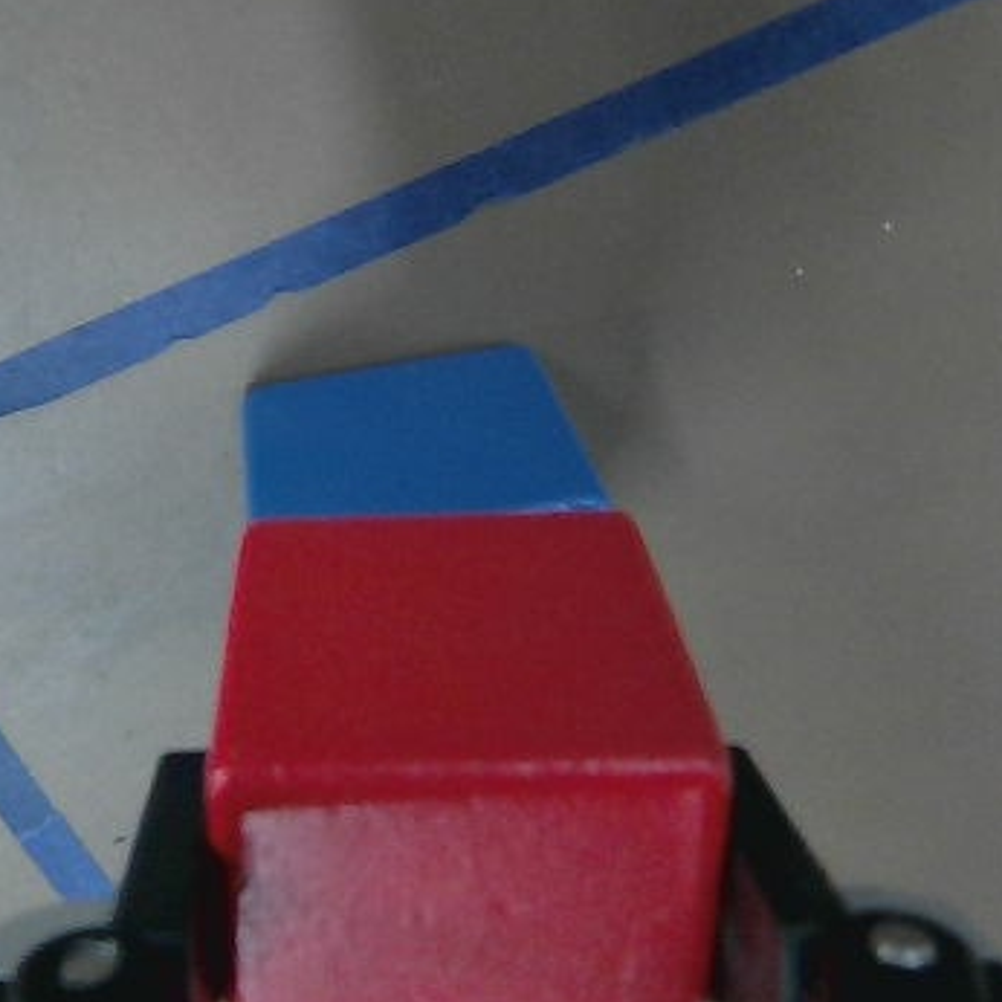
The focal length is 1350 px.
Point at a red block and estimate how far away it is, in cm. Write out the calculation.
Pixel: (470, 783)
Edge pixels: (207, 771), (725, 771)
Apparent span = 725 - 207 = 518 px
Physical span ≈ 5.0 cm
Distance = focal length × physical span / apparent span = 1350 × 5.0 / 518 = 13.0 cm
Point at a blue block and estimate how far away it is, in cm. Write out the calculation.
Pixel: (450, 435)
Edge pixels: (247, 438), (572, 428)
Apparent span = √((572 - 247)² + (438 - 428)²) = 325 px
Physical span ≈ 4.9 cm
Distance = focal length × physical span / apparent span = 1350 × 4.9 / 325 = 20.4 cm
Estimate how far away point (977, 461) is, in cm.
24.2
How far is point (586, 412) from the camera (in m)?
0.23
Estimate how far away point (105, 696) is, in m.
0.24
